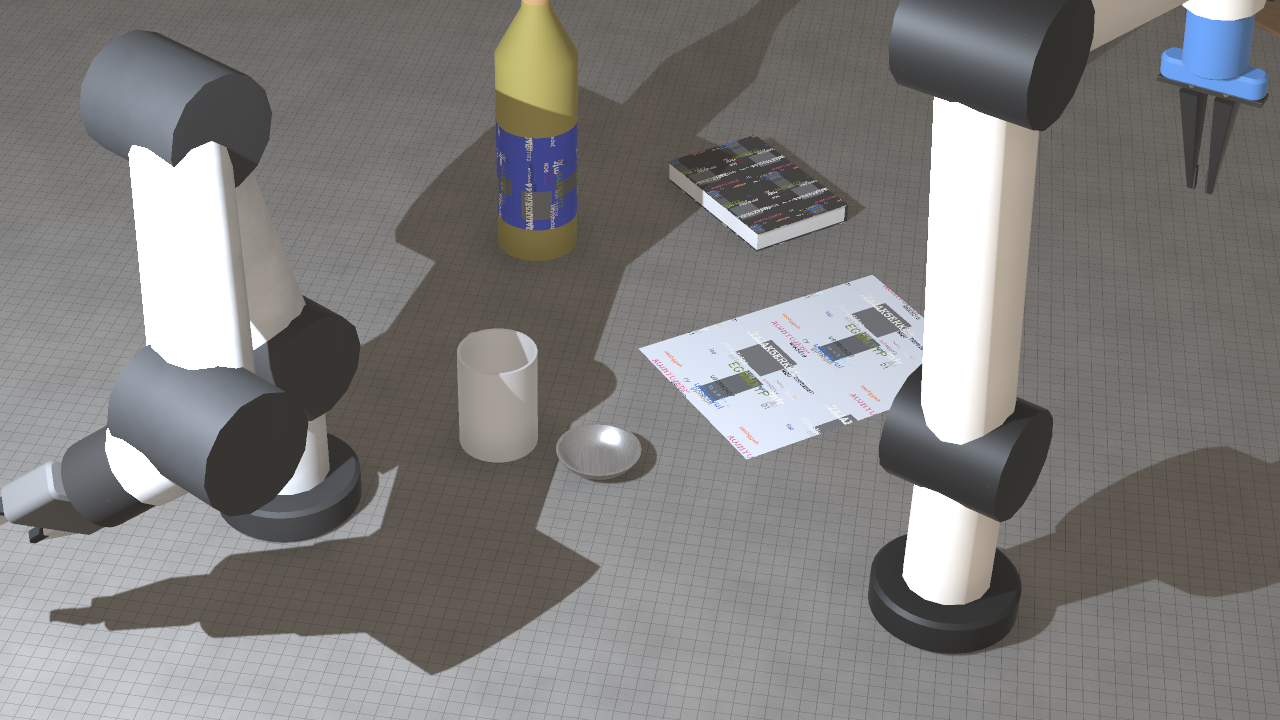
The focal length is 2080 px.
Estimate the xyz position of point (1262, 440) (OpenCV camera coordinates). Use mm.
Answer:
(616, 80, 2059)

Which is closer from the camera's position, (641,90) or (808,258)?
(808,258)

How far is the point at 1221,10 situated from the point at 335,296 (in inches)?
37.55

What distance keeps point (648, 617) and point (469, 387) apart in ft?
0.960

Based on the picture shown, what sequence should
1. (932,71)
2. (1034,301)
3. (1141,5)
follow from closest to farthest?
(932,71)
(1141,5)
(1034,301)

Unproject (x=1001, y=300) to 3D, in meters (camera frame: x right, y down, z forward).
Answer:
(0.277, -0.046, 1.593)

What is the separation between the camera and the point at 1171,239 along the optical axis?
2359mm

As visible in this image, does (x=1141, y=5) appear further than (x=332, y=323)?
No

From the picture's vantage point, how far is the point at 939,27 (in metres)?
1.442

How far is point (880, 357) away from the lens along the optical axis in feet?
7.080

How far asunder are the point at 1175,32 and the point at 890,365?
2.951ft

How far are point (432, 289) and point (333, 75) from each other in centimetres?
50.7

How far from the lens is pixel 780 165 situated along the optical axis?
2426 millimetres

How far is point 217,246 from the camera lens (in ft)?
5.191

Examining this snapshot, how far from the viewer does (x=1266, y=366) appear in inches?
85.10

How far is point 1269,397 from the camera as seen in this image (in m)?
2.117

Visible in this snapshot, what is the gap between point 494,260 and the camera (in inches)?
90.17

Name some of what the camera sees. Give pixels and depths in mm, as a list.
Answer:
- book [757,192]: 2375 mm
- mug [497,394]: 1954 mm
